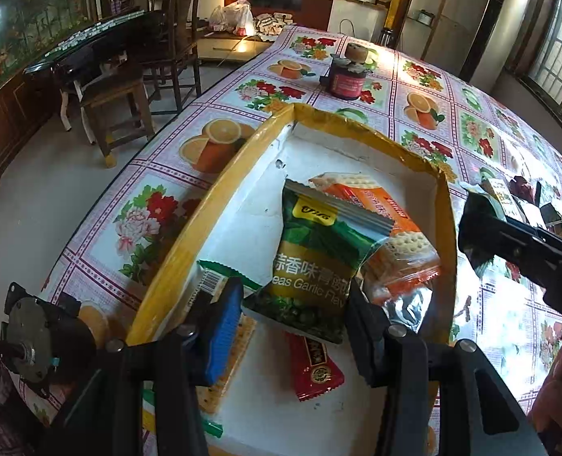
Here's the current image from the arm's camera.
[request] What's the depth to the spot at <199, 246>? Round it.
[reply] 16 cm
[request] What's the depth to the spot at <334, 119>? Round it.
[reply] 23 cm
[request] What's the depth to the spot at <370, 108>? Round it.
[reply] 34 cm
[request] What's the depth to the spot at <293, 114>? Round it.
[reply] 24 cm
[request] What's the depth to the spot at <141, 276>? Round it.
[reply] 17 cm
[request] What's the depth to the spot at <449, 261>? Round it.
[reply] 17 cm
